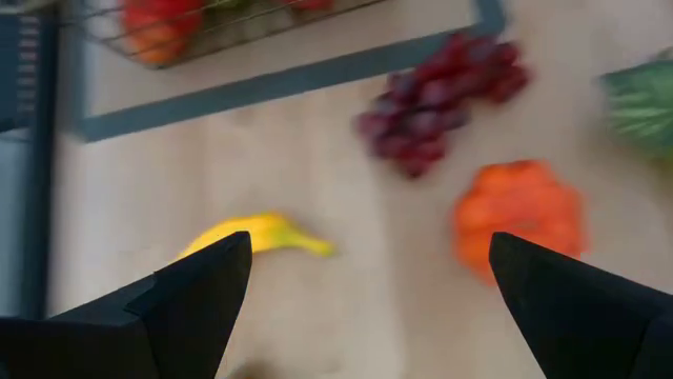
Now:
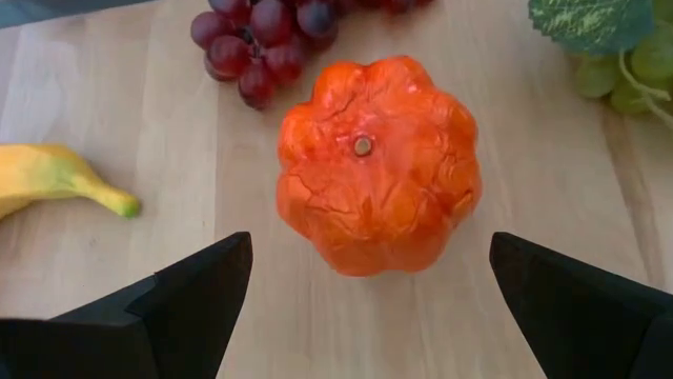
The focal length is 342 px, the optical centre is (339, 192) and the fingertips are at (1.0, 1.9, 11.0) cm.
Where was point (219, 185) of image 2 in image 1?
[387, 231]
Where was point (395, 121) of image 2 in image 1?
[539, 205]
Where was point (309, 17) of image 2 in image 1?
[451, 119]
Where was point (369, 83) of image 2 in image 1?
[514, 178]
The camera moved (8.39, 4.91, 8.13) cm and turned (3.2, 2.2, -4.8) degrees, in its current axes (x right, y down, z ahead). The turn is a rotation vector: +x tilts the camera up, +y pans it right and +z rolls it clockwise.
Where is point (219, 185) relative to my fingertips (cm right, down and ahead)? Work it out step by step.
In image 1: (387, 231)
Lens distortion: small
With the camera's turn undone = (387, 231) rotated by (-3.2, -2.2, 4.8) degrees = (370, 254)
Shift in x = 370 - 219 = 151 px
Pixels from centre = 370 - 339 = 31 px
Depth = (focal length * move right - pixels from centre * move ahead) / shift = (342 * 8.39 - 31 * 8.13) / 151 = (2869.38 - 252.03) / 151 = 2617.35 / 151 = 17.3 cm
Right of the camera = (x - centre x) * depth / focal length = (219 - 339) * 17.3 / 342 = -6.1 cm
Down from the camera = (y - centre y) * depth / focal length = (185 - 192) * 17.3 / 342 = -0.4 cm
From the fingertips = (right, down, depth) - fingertips = (-6.1, -0.4, 17.3) - (1.0, 1.9, 11.0) = (-7.1, -2.3, 6.3) cm
Would the fingertips close on that exact spot? no
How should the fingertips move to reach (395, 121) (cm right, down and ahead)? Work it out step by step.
In image 1: (539, 205)
Lens distortion: small
With the camera's turn undone = (539, 205) rotated by (-3.2, -2.2, 4.8) degrees = (520, 240)
Shift in x = 520 - 395 = 125 px
Pixels from centre = 520 - 339 = 181 px
Depth = (focal length * move right - pixels from centre * move ahead) / shift = (342 * 8.39 - 181 * 8.13) / 125 = (2869.38 - 1471.53) / 125 = 1397.85 / 125 = 11.2 cm
Right of the camera = (x - centre x) * depth / focal length = (395 - 339) * 11.2 / 342 = 1.8 cm
Down from the camera = (y - centre y) * depth / focal length = (121 - 192) * 11.2 / 342 = -2.3 cm
From the fingertips = (right, down, depth) - fingertips = (1.8, -2.3, 11.2) - (1.0, 1.9, 11.0) = (0.8, -4.2, 0.2) cm
Would the fingertips close on that exact spot? no
